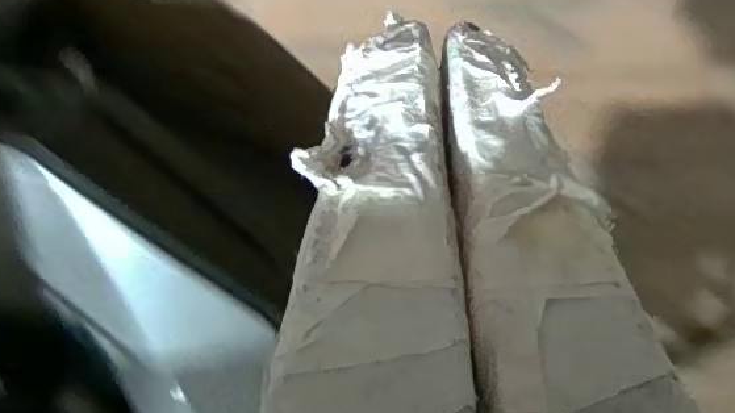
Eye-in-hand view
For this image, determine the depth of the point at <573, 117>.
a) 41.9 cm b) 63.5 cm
b)
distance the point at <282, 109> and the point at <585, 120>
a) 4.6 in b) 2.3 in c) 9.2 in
c)
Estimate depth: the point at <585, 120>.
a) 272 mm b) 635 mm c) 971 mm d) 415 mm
b)
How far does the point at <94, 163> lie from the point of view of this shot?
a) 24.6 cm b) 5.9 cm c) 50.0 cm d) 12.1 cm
c)
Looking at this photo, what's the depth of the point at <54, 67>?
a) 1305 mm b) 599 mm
b)
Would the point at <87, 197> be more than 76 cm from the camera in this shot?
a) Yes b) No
b)
